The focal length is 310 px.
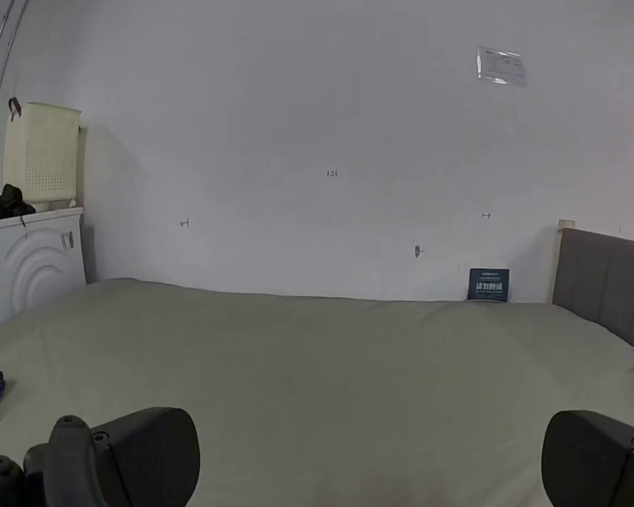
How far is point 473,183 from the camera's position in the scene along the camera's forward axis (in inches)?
41.62

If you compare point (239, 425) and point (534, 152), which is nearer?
point (239, 425)

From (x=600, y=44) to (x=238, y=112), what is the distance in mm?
1719

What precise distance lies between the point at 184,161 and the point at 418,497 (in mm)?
1363

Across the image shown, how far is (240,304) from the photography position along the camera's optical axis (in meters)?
1.09

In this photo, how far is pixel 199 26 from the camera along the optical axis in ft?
3.67

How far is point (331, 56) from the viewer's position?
1.06 metres

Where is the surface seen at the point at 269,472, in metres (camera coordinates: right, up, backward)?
(-0.078, -0.297, -0.355)

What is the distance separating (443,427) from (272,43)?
1.39 meters

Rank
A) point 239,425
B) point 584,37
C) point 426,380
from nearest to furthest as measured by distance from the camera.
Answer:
point 239,425 → point 426,380 → point 584,37

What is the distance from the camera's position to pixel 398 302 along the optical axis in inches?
42.23

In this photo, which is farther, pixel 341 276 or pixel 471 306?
pixel 341 276

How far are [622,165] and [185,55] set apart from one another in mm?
2066

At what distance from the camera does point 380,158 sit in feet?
3.62

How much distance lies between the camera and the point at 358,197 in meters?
1.14

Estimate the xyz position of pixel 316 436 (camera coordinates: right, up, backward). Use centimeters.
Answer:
(-1.1, -28.5, -43.0)

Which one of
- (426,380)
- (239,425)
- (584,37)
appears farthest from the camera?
(584,37)

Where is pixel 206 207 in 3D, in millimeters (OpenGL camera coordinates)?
(-469, 192, -1252)

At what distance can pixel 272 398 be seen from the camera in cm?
53.3

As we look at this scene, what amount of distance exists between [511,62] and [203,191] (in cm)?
139.0

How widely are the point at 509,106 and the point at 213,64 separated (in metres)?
1.24

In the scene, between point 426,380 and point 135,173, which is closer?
point 426,380

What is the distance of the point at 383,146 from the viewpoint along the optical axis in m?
1.09
